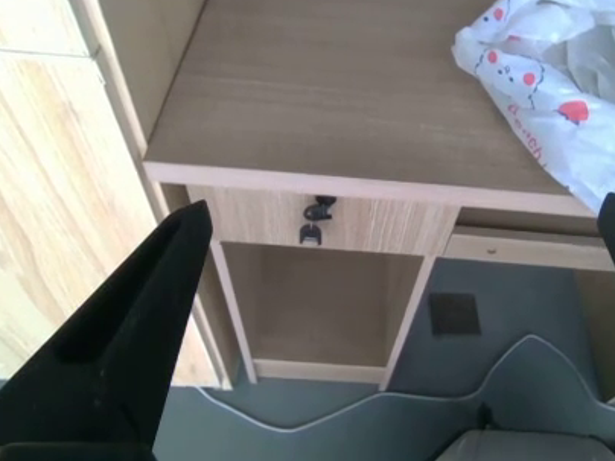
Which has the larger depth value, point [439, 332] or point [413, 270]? The farther one is point [439, 332].
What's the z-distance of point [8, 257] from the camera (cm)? About 65.2 cm from the camera.
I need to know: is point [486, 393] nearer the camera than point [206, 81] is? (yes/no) No
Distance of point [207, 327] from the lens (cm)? Close to 81.3 cm.
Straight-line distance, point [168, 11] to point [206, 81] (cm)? Around 7.7 cm, point to point.
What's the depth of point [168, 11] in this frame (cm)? Close to 53.7 cm.
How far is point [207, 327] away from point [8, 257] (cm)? Straight line: 29.0 cm.
